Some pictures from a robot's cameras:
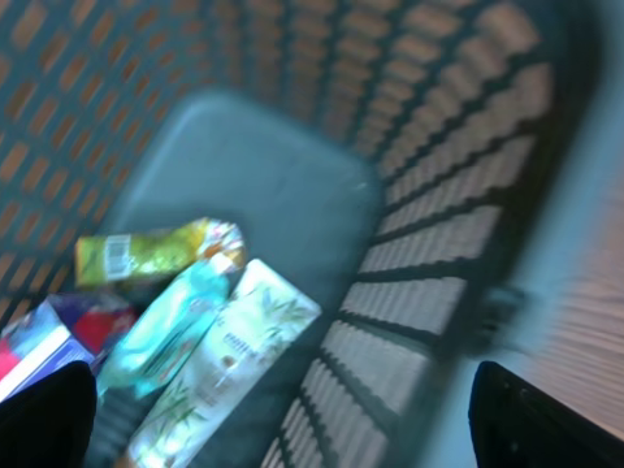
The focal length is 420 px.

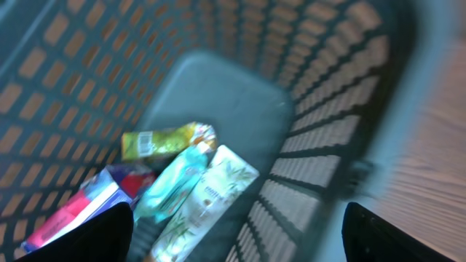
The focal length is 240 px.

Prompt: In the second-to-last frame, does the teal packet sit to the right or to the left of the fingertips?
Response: left

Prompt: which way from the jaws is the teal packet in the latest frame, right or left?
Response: left

